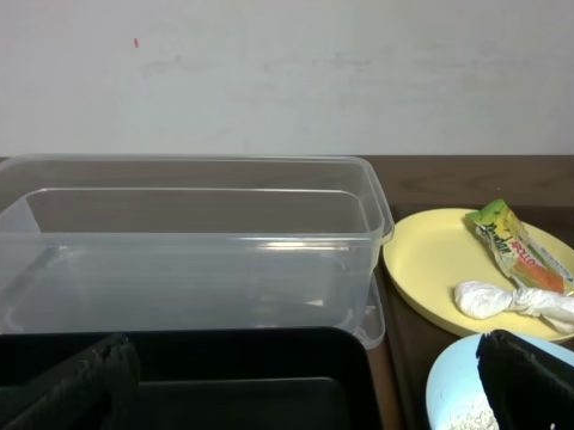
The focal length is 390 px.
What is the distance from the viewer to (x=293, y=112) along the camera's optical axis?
22.62 inches

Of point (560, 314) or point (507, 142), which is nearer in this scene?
point (560, 314)

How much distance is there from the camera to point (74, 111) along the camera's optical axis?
577 mm

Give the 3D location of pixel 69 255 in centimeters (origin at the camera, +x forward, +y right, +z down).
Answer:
(25.6, -14.0, 2.6)

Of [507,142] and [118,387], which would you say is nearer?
[118,387]

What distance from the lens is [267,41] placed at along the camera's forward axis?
20.68 inches

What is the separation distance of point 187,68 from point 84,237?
0.369m

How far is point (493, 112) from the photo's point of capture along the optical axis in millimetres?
576

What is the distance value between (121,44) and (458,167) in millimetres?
505

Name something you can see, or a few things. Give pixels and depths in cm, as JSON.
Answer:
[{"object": "crumpled white scrap", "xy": [530, 302], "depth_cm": 29.9}]

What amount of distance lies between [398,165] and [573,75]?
0.288 meters

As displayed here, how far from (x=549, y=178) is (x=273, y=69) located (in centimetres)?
42.5

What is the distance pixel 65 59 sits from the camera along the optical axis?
0.539 m

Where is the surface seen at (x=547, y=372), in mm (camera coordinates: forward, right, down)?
(67, 47, 28)

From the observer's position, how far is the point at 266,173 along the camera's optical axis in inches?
13.91

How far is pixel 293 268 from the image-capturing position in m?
0.259

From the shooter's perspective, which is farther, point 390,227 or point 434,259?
point 434,259

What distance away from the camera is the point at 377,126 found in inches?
23.05
